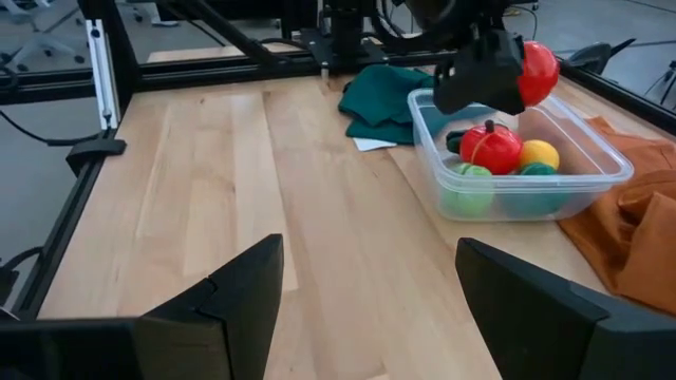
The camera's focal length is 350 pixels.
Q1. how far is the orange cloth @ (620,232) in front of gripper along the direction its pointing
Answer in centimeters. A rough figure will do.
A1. approximately 16 cm

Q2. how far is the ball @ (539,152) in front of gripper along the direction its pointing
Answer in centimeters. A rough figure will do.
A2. approximately 25 cm

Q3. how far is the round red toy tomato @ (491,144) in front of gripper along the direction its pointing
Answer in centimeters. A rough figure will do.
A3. approximately 24 cm

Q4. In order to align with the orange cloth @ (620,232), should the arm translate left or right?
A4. right

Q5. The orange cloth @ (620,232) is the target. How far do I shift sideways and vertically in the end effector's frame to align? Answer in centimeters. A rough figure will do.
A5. right 23 cm, down 8 cm

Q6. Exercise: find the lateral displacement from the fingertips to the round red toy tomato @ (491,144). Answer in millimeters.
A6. right 142 mm

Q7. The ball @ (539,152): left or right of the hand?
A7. right

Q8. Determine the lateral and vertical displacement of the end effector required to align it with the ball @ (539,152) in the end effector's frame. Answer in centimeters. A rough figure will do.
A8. right 20 cm, down 3 cm

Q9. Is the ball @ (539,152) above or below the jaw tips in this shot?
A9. above

